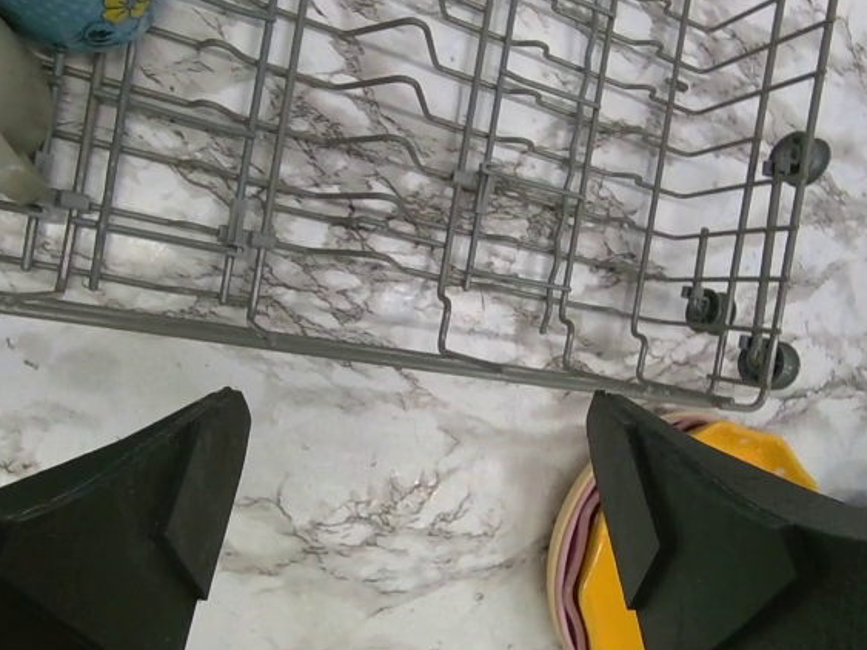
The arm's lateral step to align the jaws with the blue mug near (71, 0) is 0.132 meters left.
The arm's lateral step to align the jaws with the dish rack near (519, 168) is 0.053 meters right.
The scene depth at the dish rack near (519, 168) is 0.371 meters.
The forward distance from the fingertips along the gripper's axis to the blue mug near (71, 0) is 0.157 meters.
